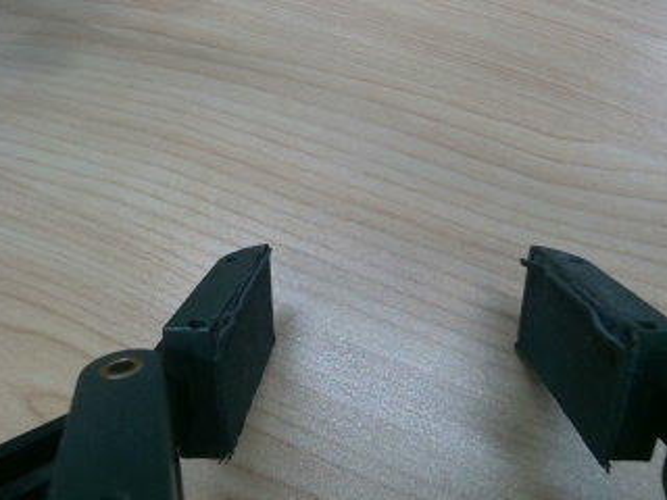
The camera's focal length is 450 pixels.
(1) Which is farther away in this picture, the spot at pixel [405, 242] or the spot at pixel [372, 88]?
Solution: The spot at pixel [372, 88].
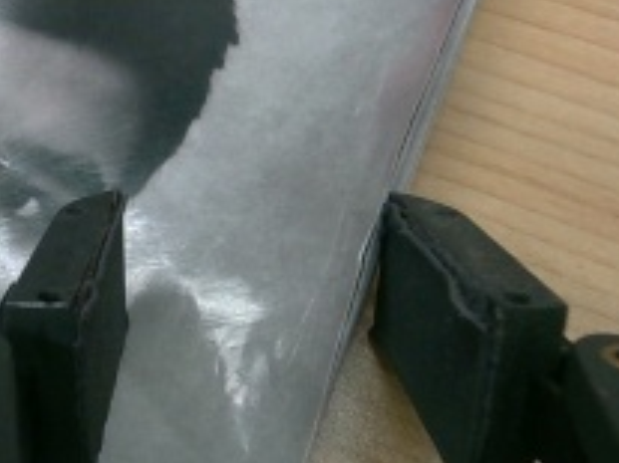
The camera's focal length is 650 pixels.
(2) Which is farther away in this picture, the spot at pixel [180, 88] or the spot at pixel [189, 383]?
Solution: The spot at pixel [180, 88].
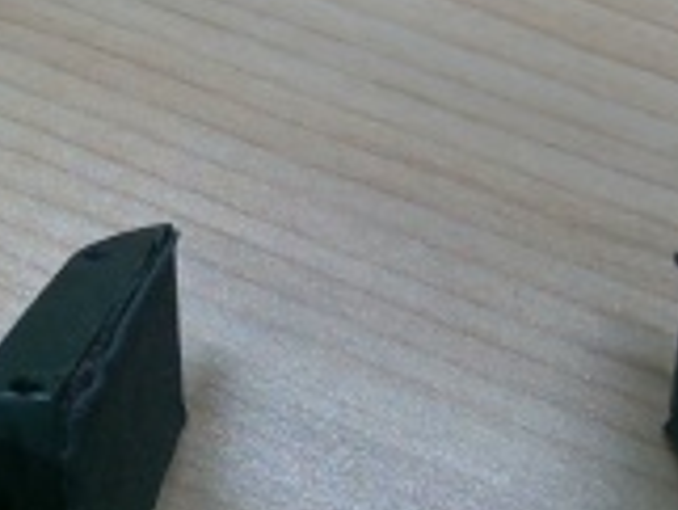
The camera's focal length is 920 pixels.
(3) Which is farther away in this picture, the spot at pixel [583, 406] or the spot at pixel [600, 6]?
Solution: The spot at pixel [600, 6].
